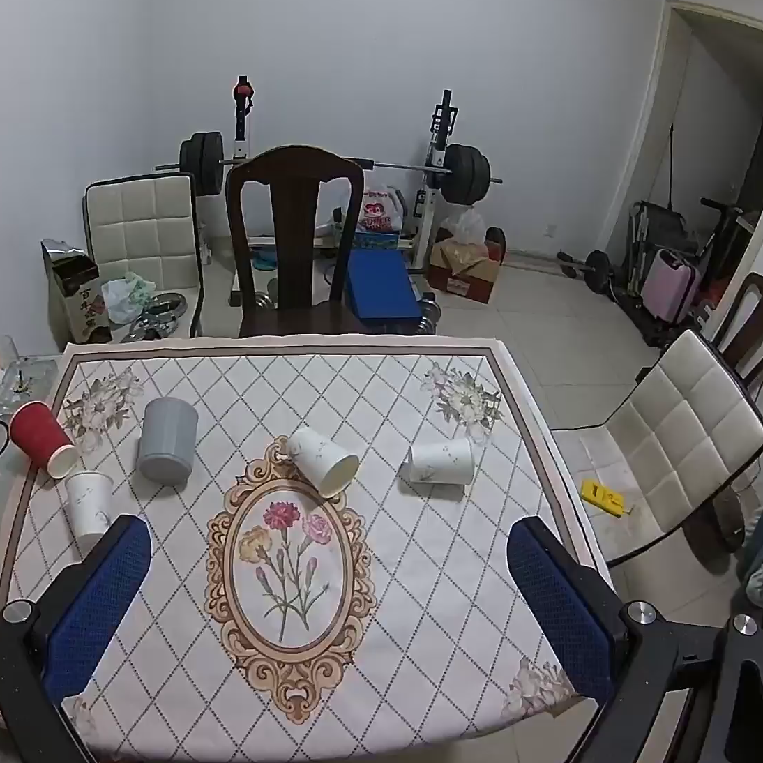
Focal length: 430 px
To swap the grey cup @ [166, 446] and the white paper cup @ [325, 462], which way should someone at the camera slide the white paper cup @ [325, 462], left or right?
Answer:
left
Swinging the camera left or right would put the red paper cup @ [35, 430] closer to the centre of view. Which is it?
Answer:
left
Someone faces the lens and wants the red paper cup @ [35, 430]. Starting from the grey cup @ [166, 446], which way should they reach, their left or right?
Answer:
right
